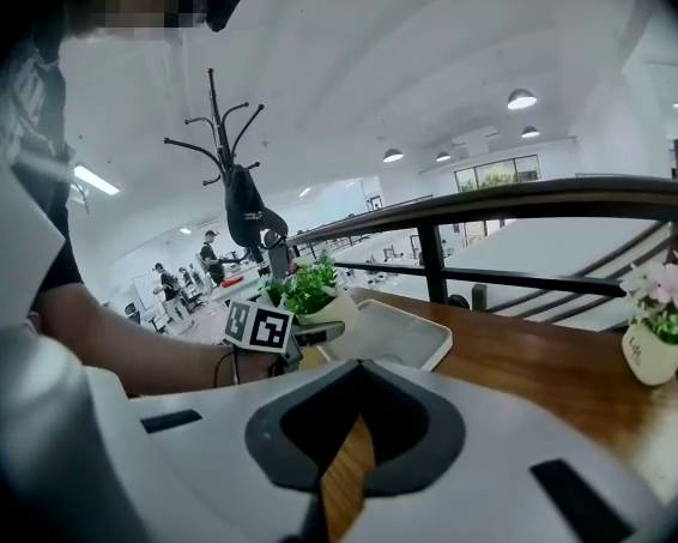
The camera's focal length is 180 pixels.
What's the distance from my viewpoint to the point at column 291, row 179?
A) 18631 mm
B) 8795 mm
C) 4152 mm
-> C)
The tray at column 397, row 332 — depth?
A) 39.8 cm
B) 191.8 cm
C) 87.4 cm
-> A)
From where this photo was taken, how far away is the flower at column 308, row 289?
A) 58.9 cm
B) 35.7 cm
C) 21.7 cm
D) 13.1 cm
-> B)
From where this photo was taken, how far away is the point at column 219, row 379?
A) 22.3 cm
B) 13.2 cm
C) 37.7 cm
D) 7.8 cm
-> A)
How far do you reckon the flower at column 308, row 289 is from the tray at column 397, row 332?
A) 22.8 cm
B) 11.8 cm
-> A)
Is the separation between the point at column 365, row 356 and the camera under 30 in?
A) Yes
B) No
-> A)
